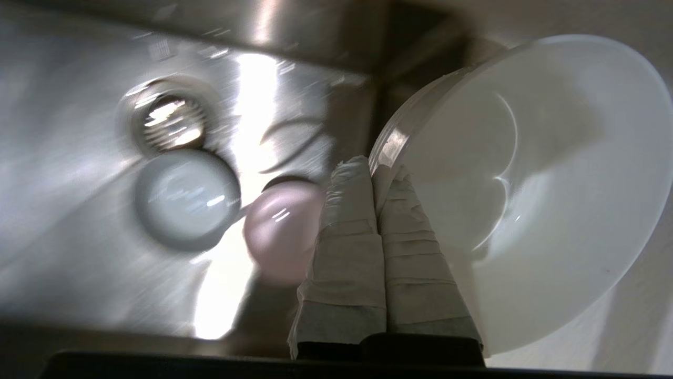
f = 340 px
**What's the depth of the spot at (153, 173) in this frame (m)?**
Approximately 0.419 m.

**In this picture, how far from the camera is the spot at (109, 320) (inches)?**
Maybe 17.4 in.

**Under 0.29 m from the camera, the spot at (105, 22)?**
no

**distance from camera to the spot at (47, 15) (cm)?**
37.1 cm from the camera.

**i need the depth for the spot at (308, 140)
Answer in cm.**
I'd say 45.4 cm.

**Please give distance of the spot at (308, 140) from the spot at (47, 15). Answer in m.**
The distance is about 0.322 m.

